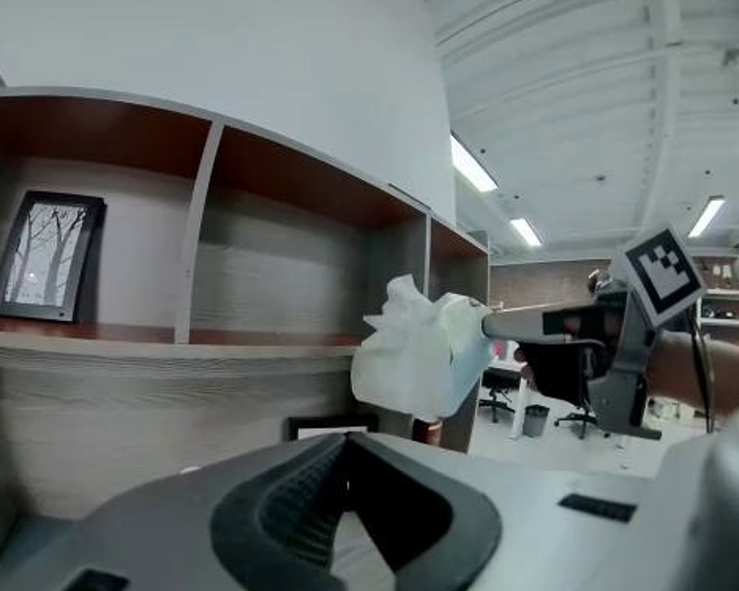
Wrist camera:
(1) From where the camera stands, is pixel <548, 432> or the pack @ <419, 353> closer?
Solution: pack @ <419, 353>
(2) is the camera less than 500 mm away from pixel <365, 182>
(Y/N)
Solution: Y
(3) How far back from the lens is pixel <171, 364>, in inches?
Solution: 8.8
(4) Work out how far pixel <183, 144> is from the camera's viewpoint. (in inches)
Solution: 7.3
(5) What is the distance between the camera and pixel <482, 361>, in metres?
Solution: 0.214
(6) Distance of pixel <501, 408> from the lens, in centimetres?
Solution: 266.7
